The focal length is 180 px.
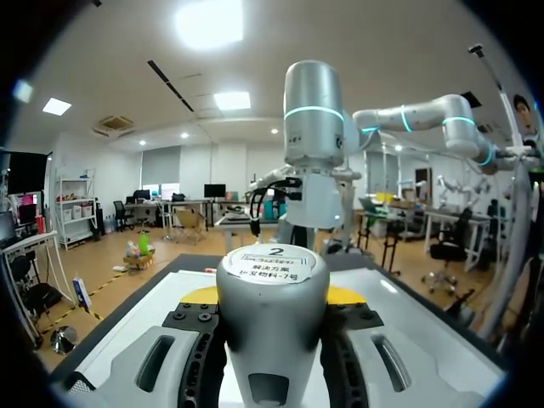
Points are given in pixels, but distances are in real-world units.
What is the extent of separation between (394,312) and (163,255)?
3.076 metres

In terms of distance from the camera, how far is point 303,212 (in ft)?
0.804

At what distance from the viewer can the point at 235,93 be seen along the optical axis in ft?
7.995

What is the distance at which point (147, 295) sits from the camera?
11.58 inches

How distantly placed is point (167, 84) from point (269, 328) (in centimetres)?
303.0

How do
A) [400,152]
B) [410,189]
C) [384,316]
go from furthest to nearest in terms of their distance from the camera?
1. [400,152]
2. [410,189]
3. [384,316]

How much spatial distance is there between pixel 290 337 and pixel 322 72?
0.327 m

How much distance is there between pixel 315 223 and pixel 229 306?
0.191 metres

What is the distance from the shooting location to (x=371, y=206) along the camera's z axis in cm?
212.6

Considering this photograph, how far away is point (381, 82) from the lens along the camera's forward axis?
179.4cm

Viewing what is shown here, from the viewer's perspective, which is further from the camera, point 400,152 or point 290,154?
point 400,152

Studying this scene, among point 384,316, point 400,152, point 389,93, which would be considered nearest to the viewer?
point 384,316

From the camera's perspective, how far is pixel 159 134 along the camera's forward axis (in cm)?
360.0

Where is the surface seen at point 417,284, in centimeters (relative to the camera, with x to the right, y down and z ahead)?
(166.1, 86.9, 150.1)

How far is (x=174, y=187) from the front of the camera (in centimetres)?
470.2

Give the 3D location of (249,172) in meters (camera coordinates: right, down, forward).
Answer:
(-0.760, -1.054, 4.940)

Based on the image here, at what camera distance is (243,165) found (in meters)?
4.878

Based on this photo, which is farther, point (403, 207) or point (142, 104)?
point (403, 207)

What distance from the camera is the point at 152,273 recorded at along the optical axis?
1805 mm

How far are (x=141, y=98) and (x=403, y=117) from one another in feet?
11.236

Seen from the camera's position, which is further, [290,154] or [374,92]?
[374,92]

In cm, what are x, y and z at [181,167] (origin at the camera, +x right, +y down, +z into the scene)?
(-281.5, -126.5, 470.2)

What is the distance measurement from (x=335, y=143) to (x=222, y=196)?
4.578m
